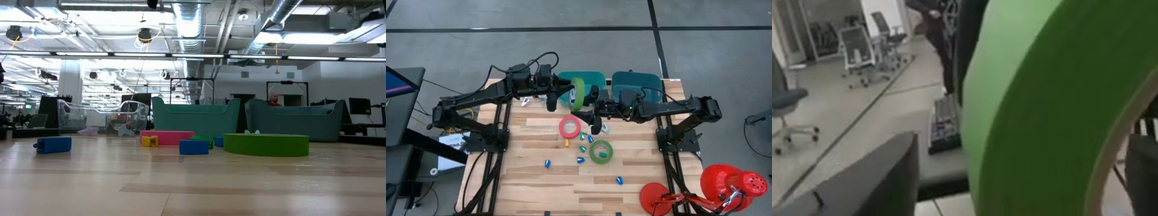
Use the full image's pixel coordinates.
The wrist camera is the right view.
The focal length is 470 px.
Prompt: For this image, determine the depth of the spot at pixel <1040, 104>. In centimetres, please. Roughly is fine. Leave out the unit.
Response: 7

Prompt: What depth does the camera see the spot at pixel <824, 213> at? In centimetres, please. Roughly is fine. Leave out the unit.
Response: 7

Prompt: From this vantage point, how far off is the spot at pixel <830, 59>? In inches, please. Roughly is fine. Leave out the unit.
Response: 192

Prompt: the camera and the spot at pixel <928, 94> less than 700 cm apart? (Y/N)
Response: Y.

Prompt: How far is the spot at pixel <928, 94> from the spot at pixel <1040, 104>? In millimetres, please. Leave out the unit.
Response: 4777

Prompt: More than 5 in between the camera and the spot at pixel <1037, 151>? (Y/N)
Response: N.

